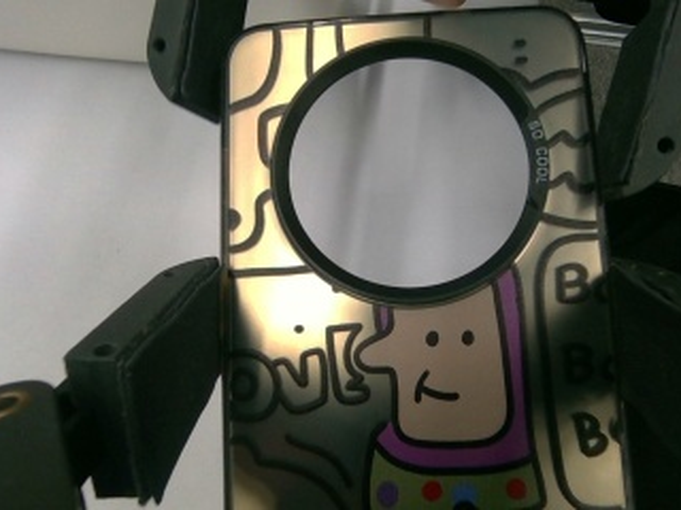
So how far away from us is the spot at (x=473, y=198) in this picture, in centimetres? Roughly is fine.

About 9 centimetres

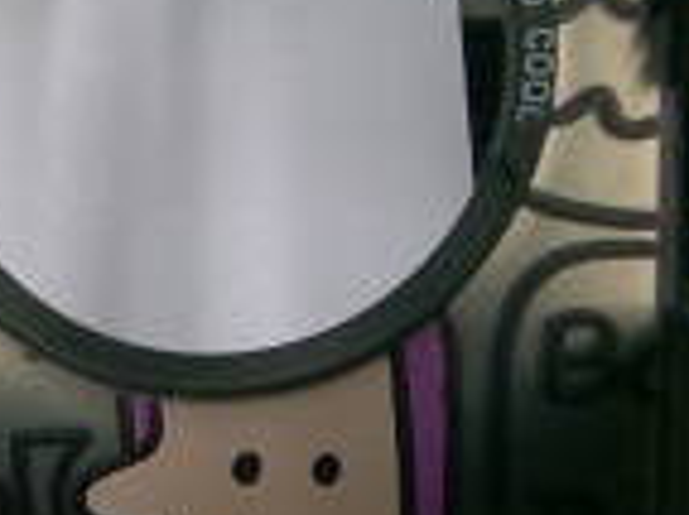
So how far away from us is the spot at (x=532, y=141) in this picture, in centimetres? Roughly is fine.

About 9 centimetres

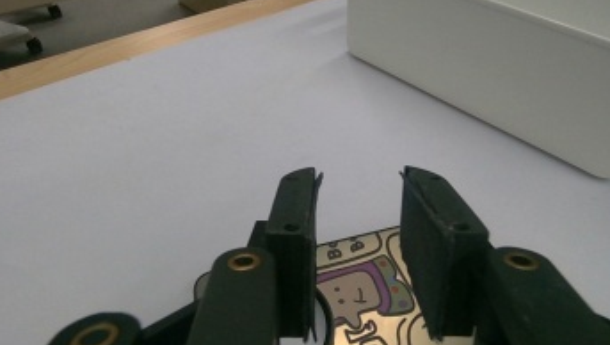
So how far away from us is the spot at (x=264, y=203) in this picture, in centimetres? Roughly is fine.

About 25 centimetres

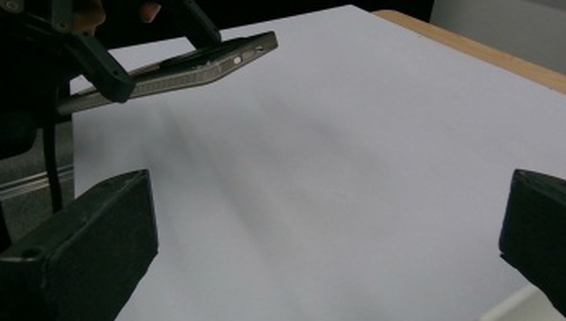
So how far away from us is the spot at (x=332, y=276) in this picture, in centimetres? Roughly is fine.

About 23 centimetres

